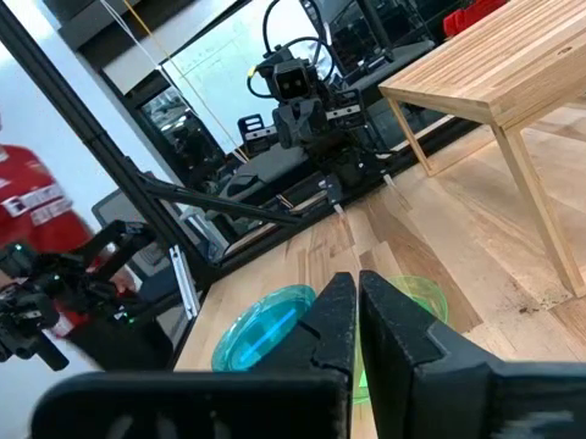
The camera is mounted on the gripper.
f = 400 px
Of point x=165, y=27 and point x=178, y=303, the one nearer the lens is point x=178, y=303.
Measured from the camera, point x=531, y=250 is 0.36 metres away.
Of point x=420, y=244 and point x=173, y=104, the one with the larger depth is point x=173, y=104.
In camera coordinates, point x=412, y=28 has a depth of 3.34 metres.
Going straight from point x=232, y=146 to point x=178, y=303 covers 2.82 metres.
The distance from point x=165, y=27 to point x=531, y=250 is 3.72 metres.
